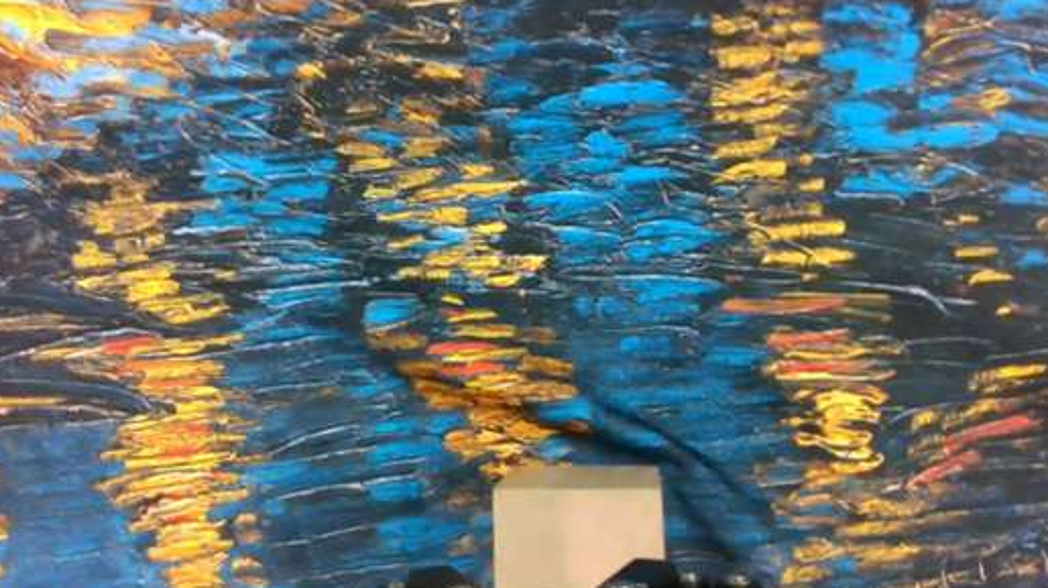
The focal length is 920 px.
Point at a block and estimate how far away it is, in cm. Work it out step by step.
Pixel: (576, 513)
Opposite edges: (495, 535), (662, 530)
Apparent size = sqrt((662 - 495)**2 + (535 - 530)**2) = 167 px
Physical size ~ 5.8 cm
Distance = focal length * physical size / apparent size = 920 * 5.8 / 167 = 32.0 cm
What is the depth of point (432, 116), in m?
0.388
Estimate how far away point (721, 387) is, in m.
0.376
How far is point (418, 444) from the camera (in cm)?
38.8
